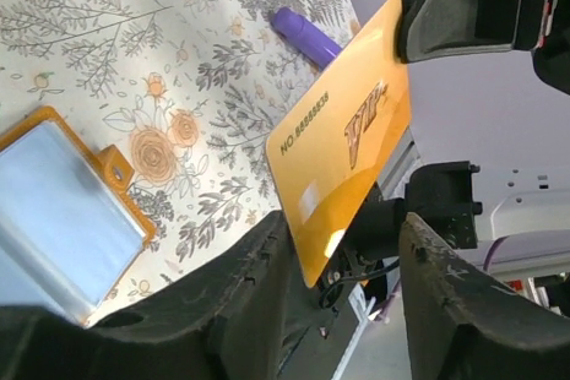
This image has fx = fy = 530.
- The orange-tan credit card: still ahead of the fingertips after they advance 1.3 inches in the direction they face? True or false?
- false
